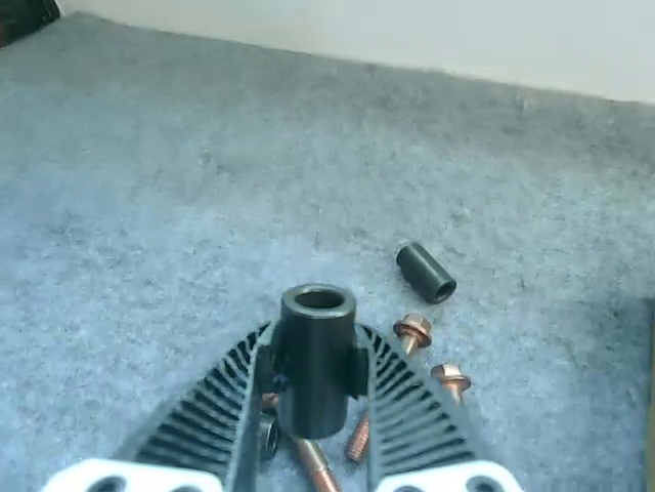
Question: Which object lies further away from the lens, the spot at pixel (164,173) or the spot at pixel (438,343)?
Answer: That's the spot at pixel (164,173).

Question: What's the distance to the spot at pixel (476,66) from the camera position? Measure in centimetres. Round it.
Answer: It's about 41 centimetres away.

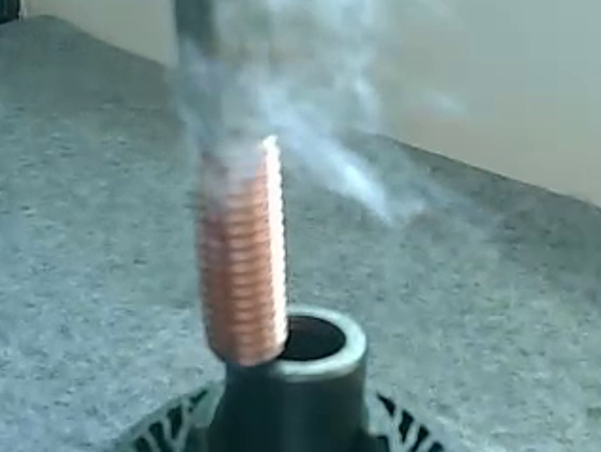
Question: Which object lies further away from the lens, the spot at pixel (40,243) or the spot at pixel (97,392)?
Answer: That's the spot at pixel (40,243).

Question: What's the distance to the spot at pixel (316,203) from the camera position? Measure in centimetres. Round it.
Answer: It's about 49 centimetres away.

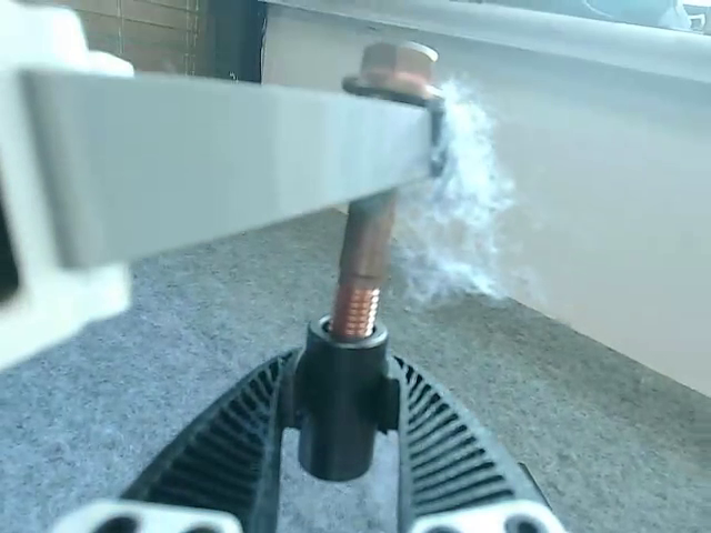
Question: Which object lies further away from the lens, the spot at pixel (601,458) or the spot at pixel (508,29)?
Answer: That's the spot at pixel (508,29).

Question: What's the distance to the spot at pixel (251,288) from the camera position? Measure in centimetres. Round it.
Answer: It's about 48 centimetres away.

